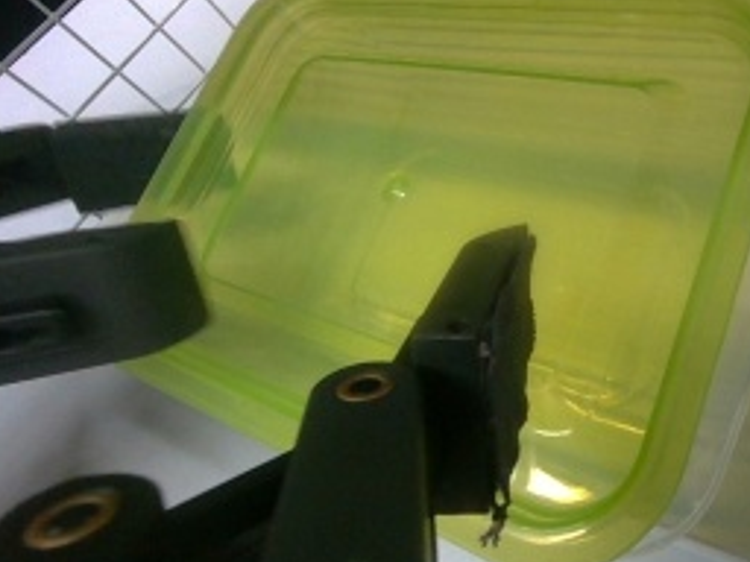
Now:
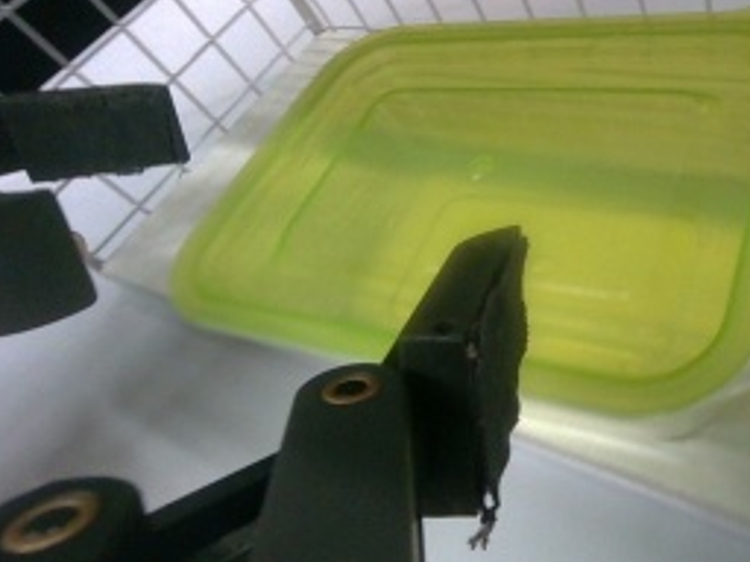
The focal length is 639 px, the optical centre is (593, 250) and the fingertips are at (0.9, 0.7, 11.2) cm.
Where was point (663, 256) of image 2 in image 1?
[623, 256]
